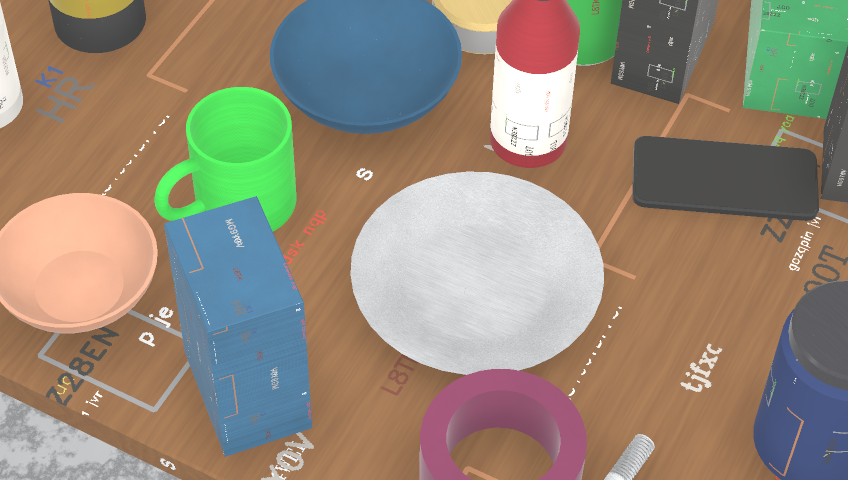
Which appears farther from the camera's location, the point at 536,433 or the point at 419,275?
the point at 419,275

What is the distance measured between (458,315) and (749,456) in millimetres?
231

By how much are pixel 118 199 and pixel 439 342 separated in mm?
280

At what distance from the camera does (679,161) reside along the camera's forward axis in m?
1.396

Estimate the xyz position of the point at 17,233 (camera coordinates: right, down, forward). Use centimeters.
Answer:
(-29.8, -0.5, 132.0)

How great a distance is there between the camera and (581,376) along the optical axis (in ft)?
4.210

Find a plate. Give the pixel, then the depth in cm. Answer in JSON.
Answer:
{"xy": [477, 273], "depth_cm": 133.3}

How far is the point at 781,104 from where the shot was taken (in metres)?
1.430

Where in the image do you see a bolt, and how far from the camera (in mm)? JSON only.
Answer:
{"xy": [632, 459], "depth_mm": 1220}

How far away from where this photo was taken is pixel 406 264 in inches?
52.60

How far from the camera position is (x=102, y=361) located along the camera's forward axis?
4.216 ft

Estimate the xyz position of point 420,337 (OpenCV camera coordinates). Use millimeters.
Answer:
(-3, 70, 1288)

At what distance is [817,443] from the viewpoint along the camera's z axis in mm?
1176

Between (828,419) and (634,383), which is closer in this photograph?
(828,419)

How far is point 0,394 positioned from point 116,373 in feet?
3.372

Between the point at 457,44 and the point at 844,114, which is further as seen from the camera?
the point at 457,44

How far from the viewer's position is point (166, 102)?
1437mm

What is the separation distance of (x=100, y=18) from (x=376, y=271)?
32.2 cm

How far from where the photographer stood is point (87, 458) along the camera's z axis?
7.215 ft
